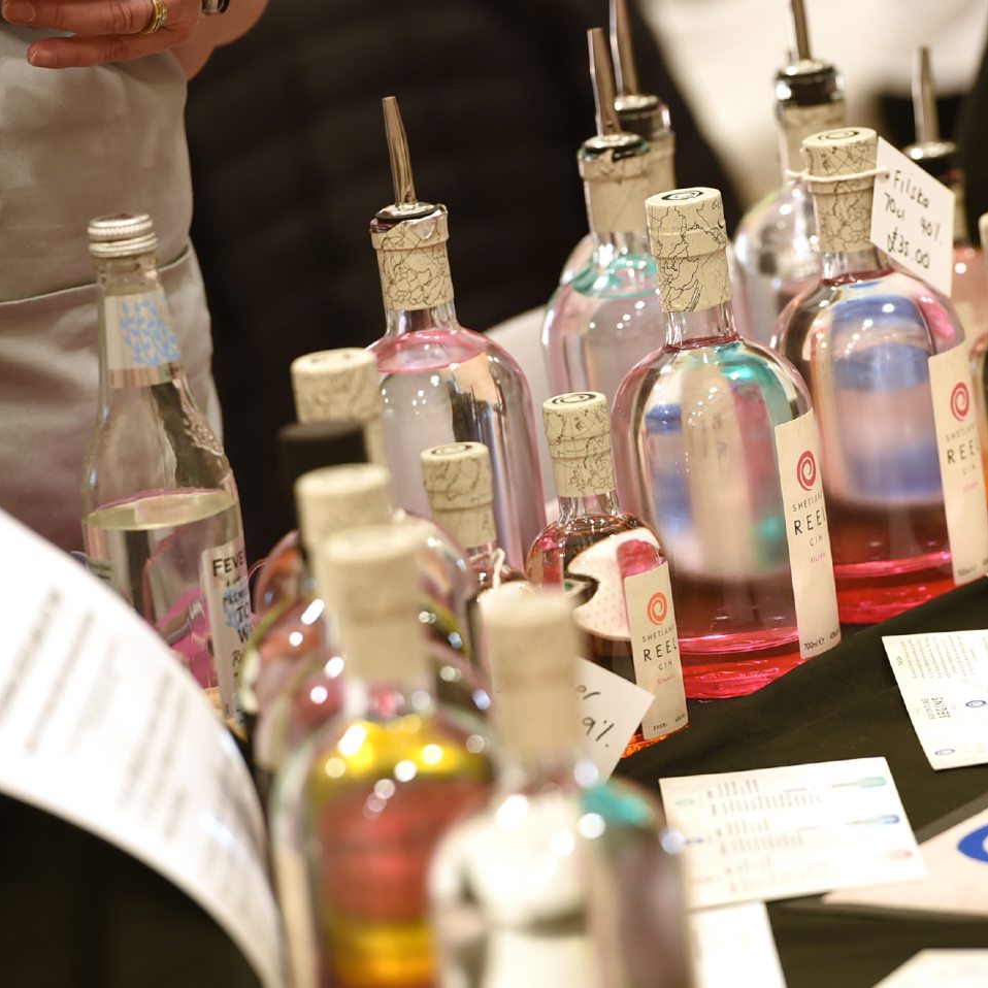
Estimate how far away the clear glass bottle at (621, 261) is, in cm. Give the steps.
Edges: (605, 41), (552, 394)
Real span ≈ 16.0 cm
Span in the image = sqrt((605 - 552)^2 + (394 - 41)^2) = 357 px
Focal length ≈ 3780 px
Distance from the camera = focal length * real span / span in the image = 3780 * 16.0 / 357 = 169.4 cm
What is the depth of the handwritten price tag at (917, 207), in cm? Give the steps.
Edges: (879, 137), (949, 297)
Real span ≈ 7.7 cm
Span in the image = sqrt((949 - 879)^2 + (297 - 137)^2) = 175 px
Distance from the camera = focal length * real span / span in the image = 3780 * 7.7 / 175 = 166.3 cm
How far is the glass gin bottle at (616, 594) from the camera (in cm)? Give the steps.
Edges: (545, 401), (669, 736)
Real span ≈ 14.4 cm
Span in the image = sqrt((669 - 545)^2 + (736 - 401)^2) = 357 px
Distance from the camera = focal length * real span / span in the image = 3780 * 14.4 / 357 = 152.5 cm
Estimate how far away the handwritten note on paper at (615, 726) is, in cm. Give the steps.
Edges: (648, 691), (602, 776)
Real span ≈ 3.9 cm
Span in the image = sqrt((648 - 602)^2 + (776 - 691)^2) = 97 px
Distance from the camera = focal length * real span / span in the image = 3780 * 3.9 / 97 = 152.0 cm
